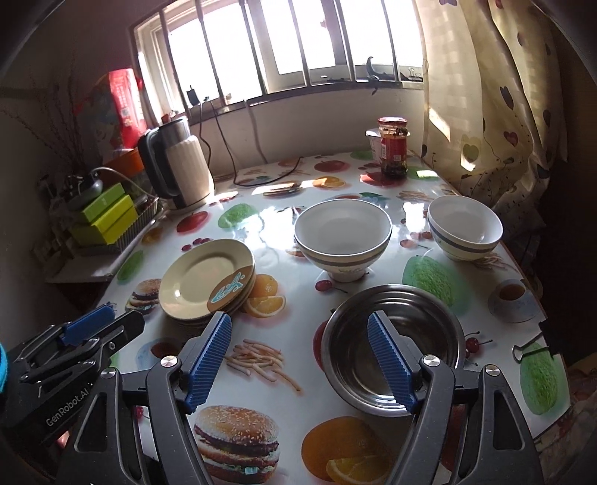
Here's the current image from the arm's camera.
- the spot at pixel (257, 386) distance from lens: 20 centimeters
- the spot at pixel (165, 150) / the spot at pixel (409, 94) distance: 71 centimeters
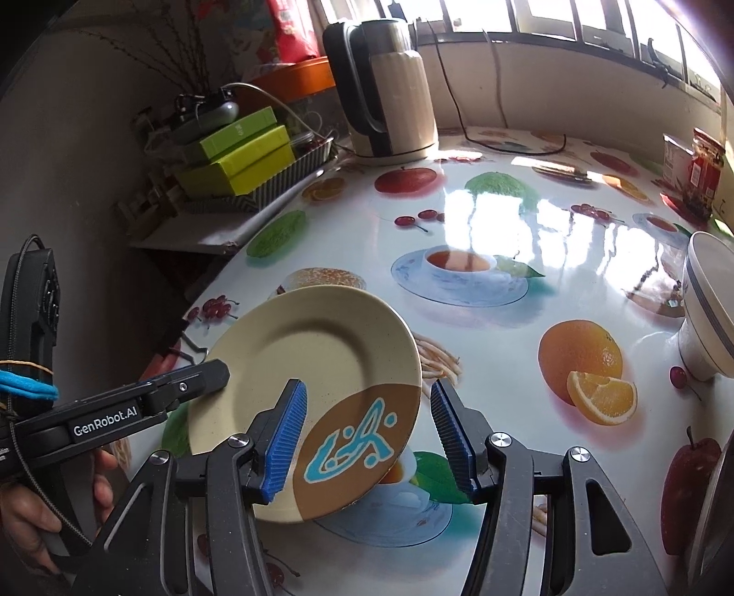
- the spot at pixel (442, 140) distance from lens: 42 centimeters
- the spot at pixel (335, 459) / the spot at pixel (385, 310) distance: 8 centimeters
